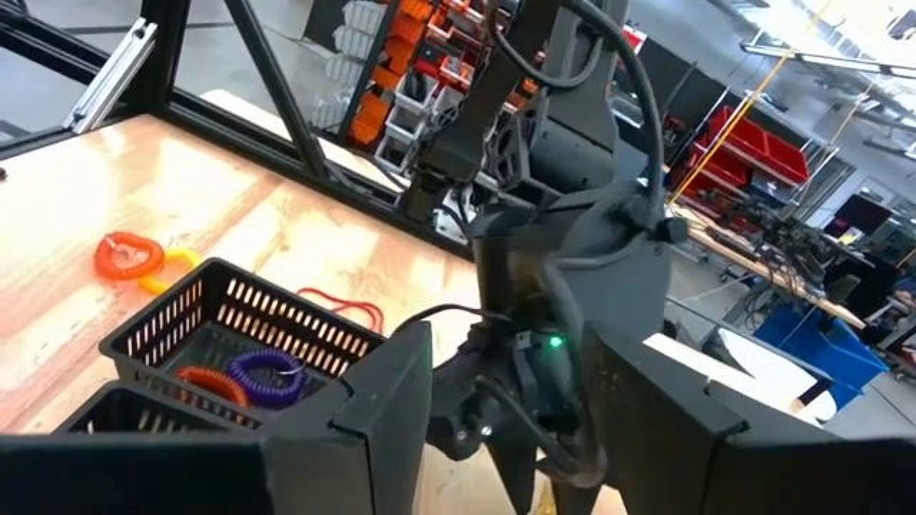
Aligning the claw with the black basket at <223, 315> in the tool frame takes 0.195 metres left and 0.111 metres down.
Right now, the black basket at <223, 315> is 0.317 metres from the gripper tips.
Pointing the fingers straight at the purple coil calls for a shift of 0.148 metres left and 0.148 metres down.
